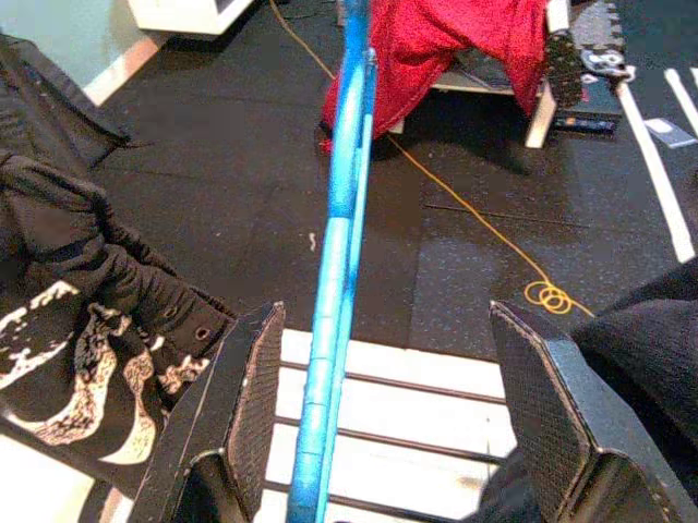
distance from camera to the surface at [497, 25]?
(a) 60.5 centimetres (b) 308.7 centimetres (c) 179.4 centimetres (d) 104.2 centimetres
(d)
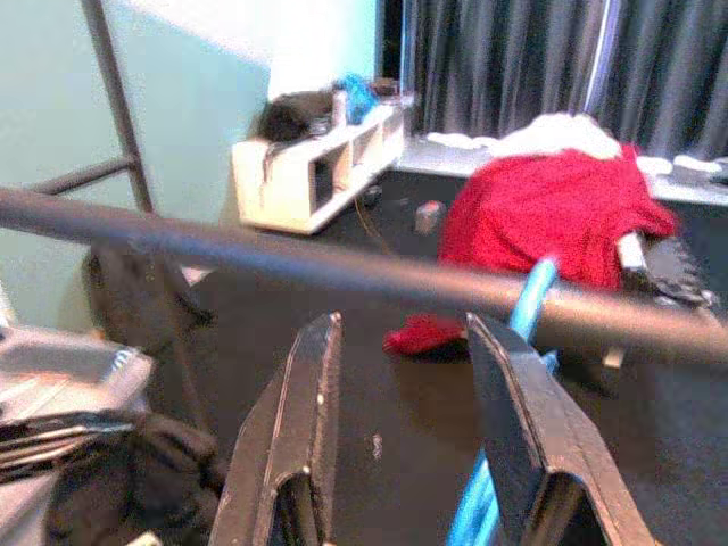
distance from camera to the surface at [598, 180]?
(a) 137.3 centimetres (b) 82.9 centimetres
(a)
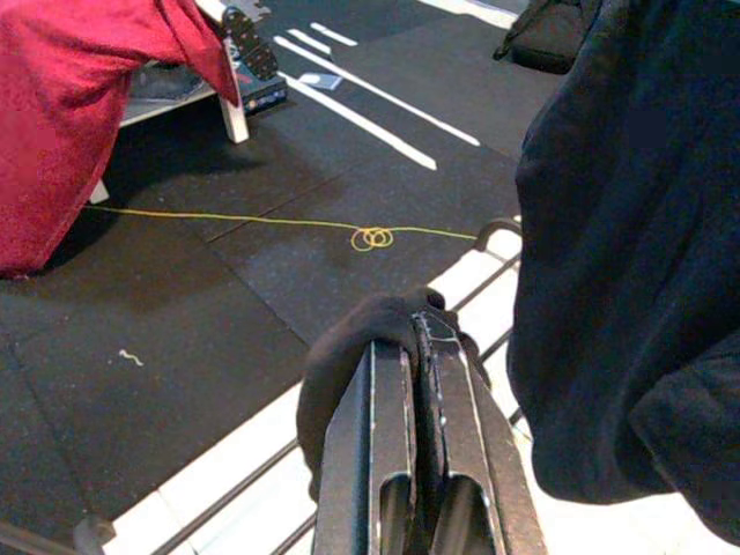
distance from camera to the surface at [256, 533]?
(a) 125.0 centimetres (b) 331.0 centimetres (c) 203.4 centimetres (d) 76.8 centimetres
(d)
